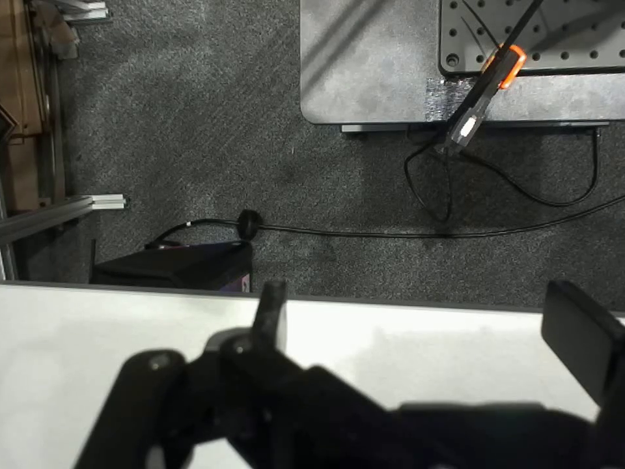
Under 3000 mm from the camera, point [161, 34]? yes
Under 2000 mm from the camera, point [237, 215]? yes
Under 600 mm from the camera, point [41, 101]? no
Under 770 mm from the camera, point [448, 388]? yes
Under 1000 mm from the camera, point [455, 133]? yes
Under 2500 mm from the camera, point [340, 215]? yes
